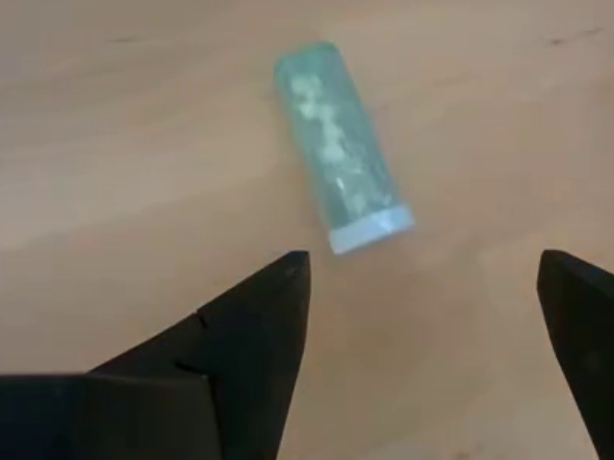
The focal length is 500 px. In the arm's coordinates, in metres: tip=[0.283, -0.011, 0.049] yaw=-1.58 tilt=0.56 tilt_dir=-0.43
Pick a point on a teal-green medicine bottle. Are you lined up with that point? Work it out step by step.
Teal-green medicine bottle: pixel (366, 213)
Spot straight below the gripper: (363, 273)
Error right in the picture ≈ -0.002 m
Error up in the picture ≈ 0.018 m
Picture right, in the arm's axes = (cos(yaw), sin(yaw)) = (cos(-1.58), sin(-1.58)) = (-0.009, -1.000)
Picture up, in the arm's axes = (-sin(yaw), cos(yaw)) = (1.000, -0.009)
Move = error right × picture right + error up × picture up = -0.002 × (-0.009, -1.000) + 0.018 × (1.000, -0.009) = (0.018, 0.002) m
New position = tip + move = (0.283, -0.011) + (0.018, 0.002) = (0.301, -0.009) m
Distance to move = √(0.018² + 0.002²) = 0.018 m
Lined up (within 0.02 m)? 0.018 < 0.02, so yes
